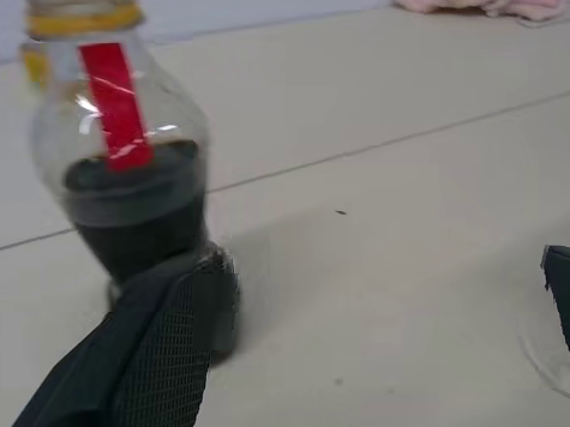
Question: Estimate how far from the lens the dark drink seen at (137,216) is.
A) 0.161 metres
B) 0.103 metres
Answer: A

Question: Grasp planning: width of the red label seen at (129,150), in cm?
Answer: 1.2 centimetres

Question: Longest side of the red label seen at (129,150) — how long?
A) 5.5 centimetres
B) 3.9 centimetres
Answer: B

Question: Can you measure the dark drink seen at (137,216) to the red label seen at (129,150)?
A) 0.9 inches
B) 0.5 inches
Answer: A

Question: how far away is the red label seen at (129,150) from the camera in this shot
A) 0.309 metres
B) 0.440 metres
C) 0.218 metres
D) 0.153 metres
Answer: D

